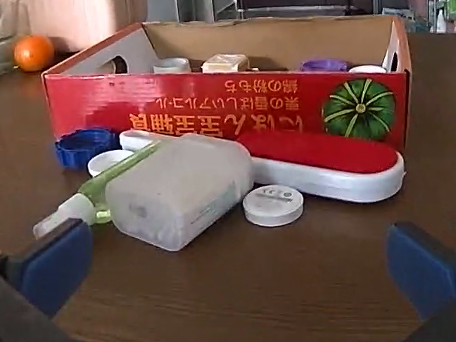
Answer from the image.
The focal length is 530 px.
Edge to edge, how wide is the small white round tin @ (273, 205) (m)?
0.040m wide.
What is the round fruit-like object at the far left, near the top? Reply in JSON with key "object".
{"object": "orange"}
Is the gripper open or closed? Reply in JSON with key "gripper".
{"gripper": "open"}
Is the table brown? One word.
Yes
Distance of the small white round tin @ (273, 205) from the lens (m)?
It's roughly 0.341m from the lens.
